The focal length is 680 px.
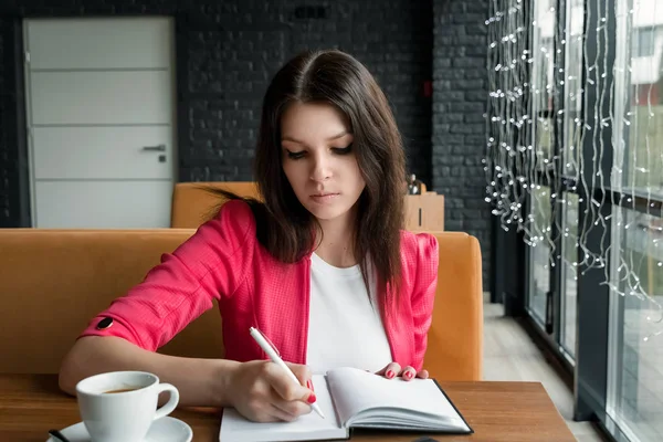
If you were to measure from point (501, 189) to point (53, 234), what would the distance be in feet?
11.7

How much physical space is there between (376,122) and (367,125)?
3cm

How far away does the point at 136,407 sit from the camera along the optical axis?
67cm

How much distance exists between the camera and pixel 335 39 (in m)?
5.00

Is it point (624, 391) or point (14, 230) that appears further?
point (624, 391)

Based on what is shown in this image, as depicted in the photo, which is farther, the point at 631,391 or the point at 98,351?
the point at 631,391

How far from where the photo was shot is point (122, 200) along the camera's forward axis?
5.14 m

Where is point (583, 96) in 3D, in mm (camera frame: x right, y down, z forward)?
(919, -453, 2477)

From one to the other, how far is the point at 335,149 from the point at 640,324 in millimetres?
1593

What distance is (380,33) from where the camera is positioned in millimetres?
4996

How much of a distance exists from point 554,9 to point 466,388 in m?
2.67

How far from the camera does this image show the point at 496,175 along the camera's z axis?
4.50m

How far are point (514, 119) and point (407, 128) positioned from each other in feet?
3.72

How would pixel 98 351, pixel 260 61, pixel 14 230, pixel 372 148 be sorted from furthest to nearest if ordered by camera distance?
pixel 260 61
pixel 14 230
pixel 372 148
pixel 98 351

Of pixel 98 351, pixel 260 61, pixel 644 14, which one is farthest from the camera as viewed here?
pixel 260 61

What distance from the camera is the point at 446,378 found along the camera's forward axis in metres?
1.39

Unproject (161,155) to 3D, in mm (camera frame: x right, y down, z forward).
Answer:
(-1279, -496, 5129)

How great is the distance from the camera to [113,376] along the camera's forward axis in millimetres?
718

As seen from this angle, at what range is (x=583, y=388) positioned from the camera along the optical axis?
2527mm

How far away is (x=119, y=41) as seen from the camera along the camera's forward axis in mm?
5023

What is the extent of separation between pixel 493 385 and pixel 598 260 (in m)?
1.61

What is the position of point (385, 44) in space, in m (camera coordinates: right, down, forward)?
(0.39, -1.30, 5.00)
